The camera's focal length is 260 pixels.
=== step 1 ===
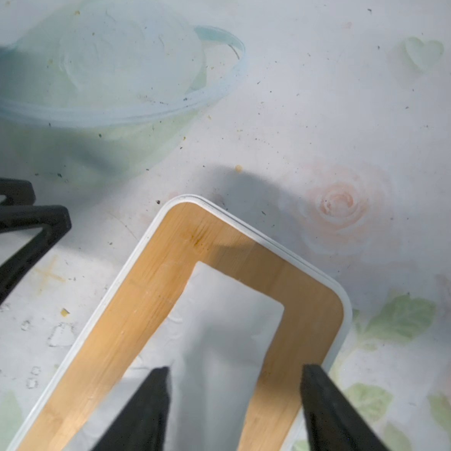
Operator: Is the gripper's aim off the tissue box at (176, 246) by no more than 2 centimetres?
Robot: no
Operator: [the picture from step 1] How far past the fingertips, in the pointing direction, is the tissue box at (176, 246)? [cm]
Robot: 6.9 centimetres
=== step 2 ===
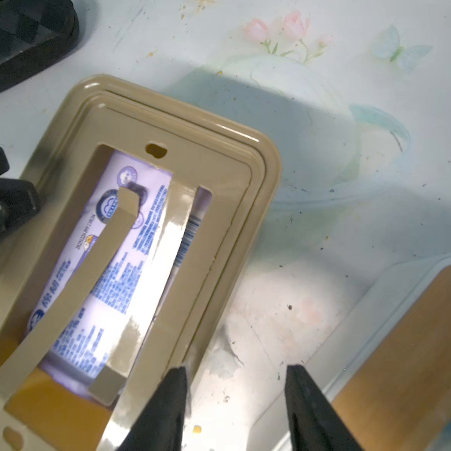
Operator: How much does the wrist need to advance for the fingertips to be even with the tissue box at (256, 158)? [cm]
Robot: 8.2 centimetres
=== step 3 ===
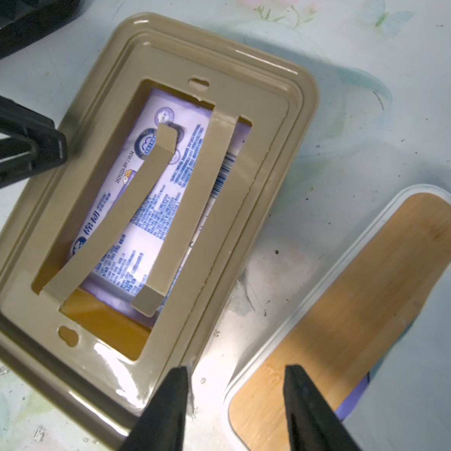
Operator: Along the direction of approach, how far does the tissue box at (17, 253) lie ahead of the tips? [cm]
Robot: 8.8 centimetres
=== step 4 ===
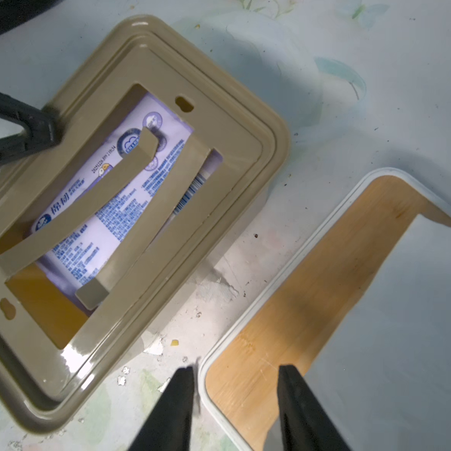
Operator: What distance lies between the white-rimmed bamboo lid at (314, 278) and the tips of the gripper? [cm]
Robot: 8.4 centimetres
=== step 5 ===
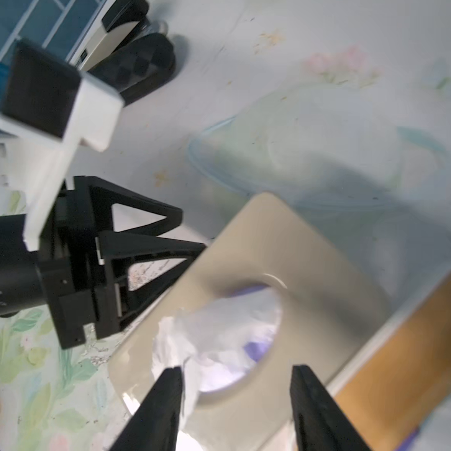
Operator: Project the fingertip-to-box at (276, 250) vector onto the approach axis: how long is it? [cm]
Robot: 8.3 centimetres
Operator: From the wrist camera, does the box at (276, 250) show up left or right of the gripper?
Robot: right
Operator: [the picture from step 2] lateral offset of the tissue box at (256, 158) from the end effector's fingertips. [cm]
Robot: right: 1.4 centimetres
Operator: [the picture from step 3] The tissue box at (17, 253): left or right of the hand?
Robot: left
